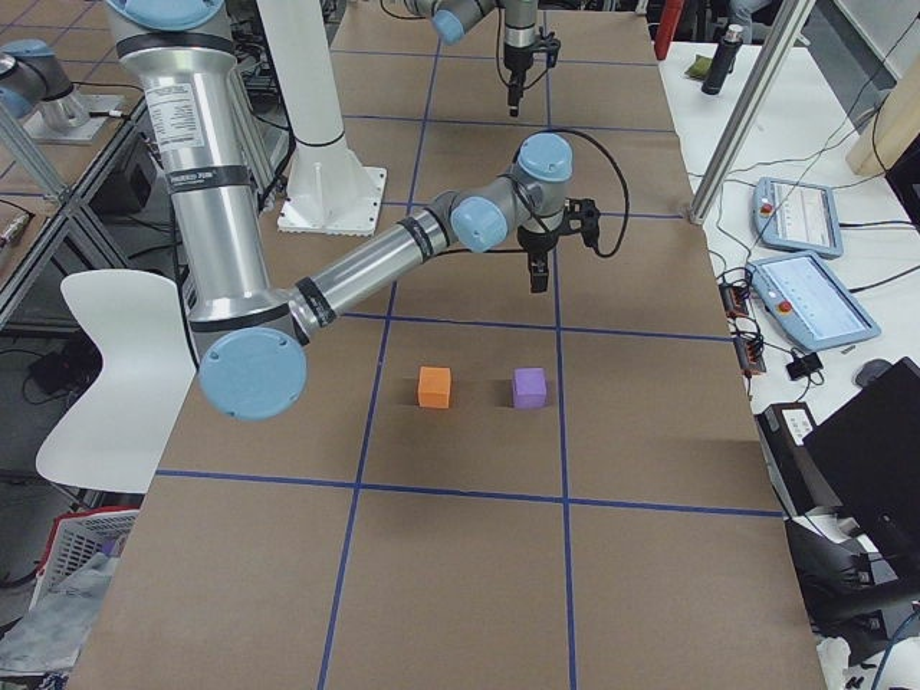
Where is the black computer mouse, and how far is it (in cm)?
(868, 370), 126.7 cm
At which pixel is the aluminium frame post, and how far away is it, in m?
(788, 26), 1.017 m
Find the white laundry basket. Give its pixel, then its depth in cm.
(74, 538), 161.5 cm
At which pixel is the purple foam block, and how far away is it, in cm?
(529, 383), 108.2 cm
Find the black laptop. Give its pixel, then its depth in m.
(868, 453), 0.874 m
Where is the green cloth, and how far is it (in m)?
(702, 63), 2.038 m
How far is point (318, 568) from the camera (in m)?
0.935
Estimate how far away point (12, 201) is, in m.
1.506
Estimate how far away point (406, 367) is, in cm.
117.2
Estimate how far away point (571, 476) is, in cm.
103.1
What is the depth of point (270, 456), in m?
1.054
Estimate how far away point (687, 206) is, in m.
1.439
